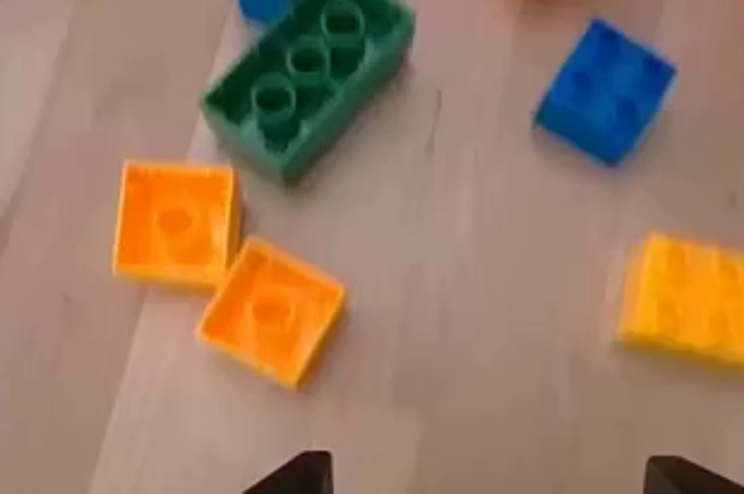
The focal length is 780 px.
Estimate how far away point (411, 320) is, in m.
0.24
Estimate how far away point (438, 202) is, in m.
0.25
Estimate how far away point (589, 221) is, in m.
0.25
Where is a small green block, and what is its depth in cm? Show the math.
Position in the image: (284, 101)
Endpoints: (267, 32), (355, 111)
Apparent span = sqrt((355 - 267)^2 + (111 - 32)^2) = 118 px
True span ≈ 3.4 cm
Distance = focal length * true span / apparent span = 780 * 3.4 / 118 = 22.5 cm
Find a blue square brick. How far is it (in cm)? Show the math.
Position in the image: (598, 109)
Endpoints: (575, 144), (637, 44)
Apparent span = sqrt((637 - 575)^2 + (144 - 44)^2) = 118 px
True span ≈ 3.5 cm
Distance = focal length * true span / apparent span = 780 * 3.5 / 118 = 23.1 cm
